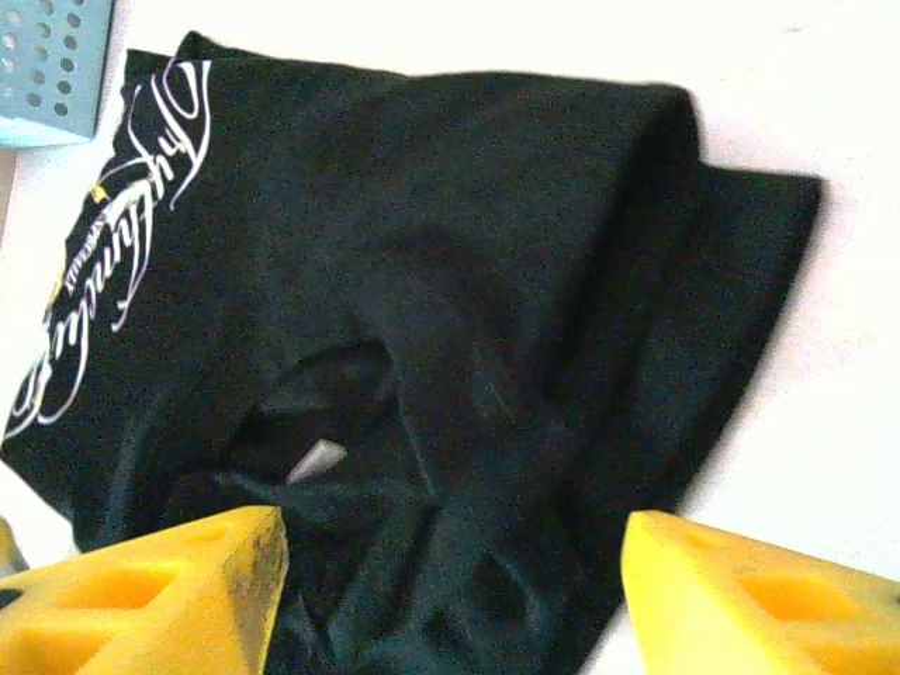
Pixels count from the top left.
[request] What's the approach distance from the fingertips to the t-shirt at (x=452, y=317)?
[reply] Something like 6 cm.
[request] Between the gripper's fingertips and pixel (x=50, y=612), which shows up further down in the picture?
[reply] In the picture, pixel (x=50, y=612) appears further down.
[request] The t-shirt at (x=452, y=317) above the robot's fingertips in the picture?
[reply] Yes.
